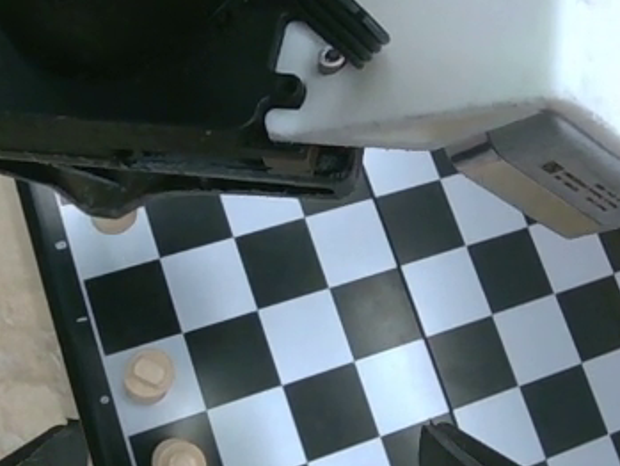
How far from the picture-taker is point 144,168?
6.39 inches

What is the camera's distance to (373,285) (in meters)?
0.328

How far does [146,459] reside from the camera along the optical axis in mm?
290

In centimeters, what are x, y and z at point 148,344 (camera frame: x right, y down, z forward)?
(-6.4, 4.4, 30.1)

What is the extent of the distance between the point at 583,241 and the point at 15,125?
0.898 feet

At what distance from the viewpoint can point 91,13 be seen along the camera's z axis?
0.128 m

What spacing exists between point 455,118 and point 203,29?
0.051 metres

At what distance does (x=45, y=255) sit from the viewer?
301 millimetres

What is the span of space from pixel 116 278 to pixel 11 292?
0.046 m

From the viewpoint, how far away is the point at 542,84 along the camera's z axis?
11.6 cm

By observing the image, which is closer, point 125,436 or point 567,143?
point 567,143

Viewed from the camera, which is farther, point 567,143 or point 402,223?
point 402,223

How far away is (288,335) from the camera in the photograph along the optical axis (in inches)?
12.38

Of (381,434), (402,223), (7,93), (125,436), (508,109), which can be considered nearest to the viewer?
(508,109)

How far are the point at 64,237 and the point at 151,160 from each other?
6.35 inches

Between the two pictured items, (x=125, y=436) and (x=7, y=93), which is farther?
(x=125, y=436)

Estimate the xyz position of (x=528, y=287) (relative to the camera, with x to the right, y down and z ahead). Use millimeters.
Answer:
(95, 24, 343)

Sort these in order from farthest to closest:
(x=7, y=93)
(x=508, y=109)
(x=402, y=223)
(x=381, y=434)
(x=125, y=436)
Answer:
(x=402, y=223) → (x=381, y=434) → (x=125, y=436) → (x=7, y=93) → (x=508, y=109)

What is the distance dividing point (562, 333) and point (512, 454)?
2.26 inches

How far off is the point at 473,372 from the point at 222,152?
0.709ft

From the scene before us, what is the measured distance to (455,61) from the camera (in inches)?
4.86

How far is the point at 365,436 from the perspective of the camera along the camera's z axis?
1.019 feet

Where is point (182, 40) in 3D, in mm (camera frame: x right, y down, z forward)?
(-24, -36, 142)
